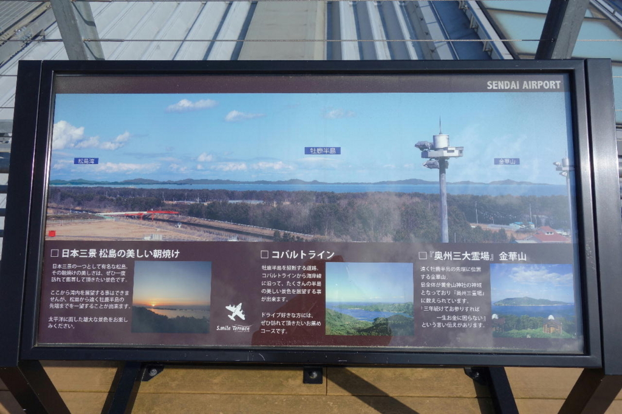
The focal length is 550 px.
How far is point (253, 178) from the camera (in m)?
0.866
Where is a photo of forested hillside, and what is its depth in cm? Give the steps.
Pixel: (369, 299)
Opposite edges: (326, 296), (412, 302)
Apparent size = √((412 − 326)² + (302 − 296)²) = 86 px
Physical size ≈ 13.3 cm
Depth = focal length × physical size ÷ apparent size = 550 × 13.3 ÷ 86 = 85.1 cm
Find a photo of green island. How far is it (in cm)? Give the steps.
Pixel: (533, 301)
Opposite edges: (491, 291), (576, 310)
Apparent size = √((576 − 491)² + (310 − 291)²) = 87 px
Physical size ≈ 13.1 cm
Depth = focal length × physical size ÷ apparent size = 550 × 13.1 ÷ 87 = 82.8 cm
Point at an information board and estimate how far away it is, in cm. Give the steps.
Pixel: (312, 213)
Opposite edges: (47, 210), (573, 213)
Apparent size = √((573 − 47)² + (213 − 210)²) = 526 px
Physical size ≈ 82.6 cm
Depth = focal length × physical size ÷ apparent size = 550 × 82.6 ÷ 526 = 86.4 cm
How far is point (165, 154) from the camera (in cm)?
87.9
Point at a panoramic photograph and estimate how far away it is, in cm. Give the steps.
Pixel: (310, 166)
Opposite edges: (53, 166), (571, 174)
Apparent size = √((571 − 53)² + (174 − 166)²) = 518 px
Physical size ≈ 82.7 cm
Depth = focal length × physical size ÷ apparent size = 550 × 82.7 ÷ 518 = 87.8 cm
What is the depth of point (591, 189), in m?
0.837
